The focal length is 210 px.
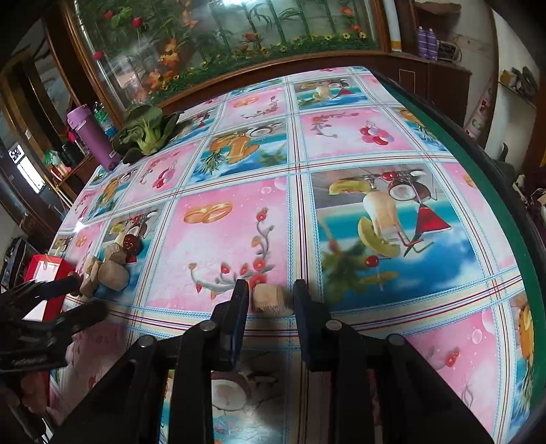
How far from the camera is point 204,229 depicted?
0.184 metres

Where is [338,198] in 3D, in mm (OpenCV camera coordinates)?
(56, -26, 164)

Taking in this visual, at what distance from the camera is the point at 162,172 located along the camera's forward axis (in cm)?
28.9

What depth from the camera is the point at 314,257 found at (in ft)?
0.458

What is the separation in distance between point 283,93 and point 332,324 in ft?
1.322

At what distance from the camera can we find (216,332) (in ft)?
0.245

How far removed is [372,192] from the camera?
159 mm

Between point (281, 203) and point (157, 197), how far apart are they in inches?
6.74

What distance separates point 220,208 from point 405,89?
38.2 cm

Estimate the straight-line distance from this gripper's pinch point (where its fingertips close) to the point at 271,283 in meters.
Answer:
0.008

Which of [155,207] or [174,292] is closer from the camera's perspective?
[174,292]

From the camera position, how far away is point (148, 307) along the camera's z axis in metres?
0.149

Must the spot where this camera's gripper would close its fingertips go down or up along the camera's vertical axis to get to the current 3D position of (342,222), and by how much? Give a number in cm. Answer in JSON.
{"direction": "up", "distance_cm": 4.2}

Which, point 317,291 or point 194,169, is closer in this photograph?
point 317,291

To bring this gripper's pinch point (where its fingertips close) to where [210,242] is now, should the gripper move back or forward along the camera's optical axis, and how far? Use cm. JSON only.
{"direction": "forward", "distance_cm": 4.4}

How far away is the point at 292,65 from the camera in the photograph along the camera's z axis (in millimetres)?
858

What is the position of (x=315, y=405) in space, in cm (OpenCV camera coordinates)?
(2.4, 9.4, 8.3)

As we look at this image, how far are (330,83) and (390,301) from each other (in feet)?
1.294

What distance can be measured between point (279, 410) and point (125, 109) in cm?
170.1

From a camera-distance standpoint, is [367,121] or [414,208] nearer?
[414,208]

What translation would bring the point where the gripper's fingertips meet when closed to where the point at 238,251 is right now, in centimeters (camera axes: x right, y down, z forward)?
(-2.6, -2.0, 3.0)

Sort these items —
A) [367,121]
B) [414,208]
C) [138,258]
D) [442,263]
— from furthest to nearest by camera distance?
[367,121] > [138,258] > [414,208] > [442,263]

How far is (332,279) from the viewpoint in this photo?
0.127 metres

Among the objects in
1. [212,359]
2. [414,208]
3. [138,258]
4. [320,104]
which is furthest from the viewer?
[320,104]

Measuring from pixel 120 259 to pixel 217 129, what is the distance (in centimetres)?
26.3

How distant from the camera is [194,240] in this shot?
17.9 cm

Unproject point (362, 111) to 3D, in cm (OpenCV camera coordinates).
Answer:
(13.5, -17.5, 25.0)
